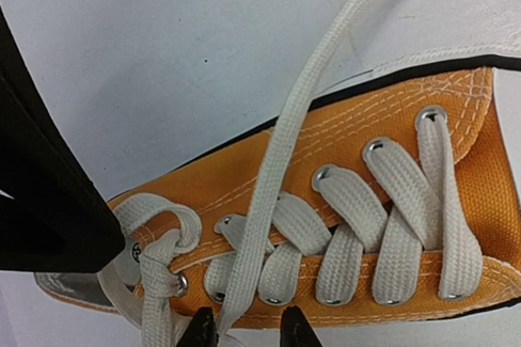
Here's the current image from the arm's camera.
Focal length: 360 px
**Question:** I need the approach-axis distance from the fingertips to the shoe.
**Answer:** About 6 millimeters.

**Question:** Left or right: where is the shoe relative to the jaws?
**Answer:** Right.

**Question:** image from the wrist: is it up or down to get on the shoe
**Answer:** Up.

